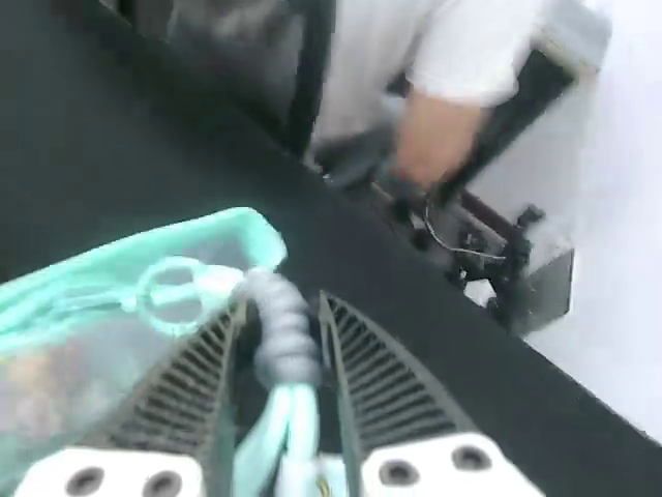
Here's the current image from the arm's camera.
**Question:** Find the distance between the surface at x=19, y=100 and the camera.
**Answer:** 43.2 cm

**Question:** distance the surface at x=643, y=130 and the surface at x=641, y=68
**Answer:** 15.7 cm

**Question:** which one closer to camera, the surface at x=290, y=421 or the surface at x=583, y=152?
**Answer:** The surface at x=290, y=421

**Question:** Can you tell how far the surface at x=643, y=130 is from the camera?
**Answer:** 101.4 cm

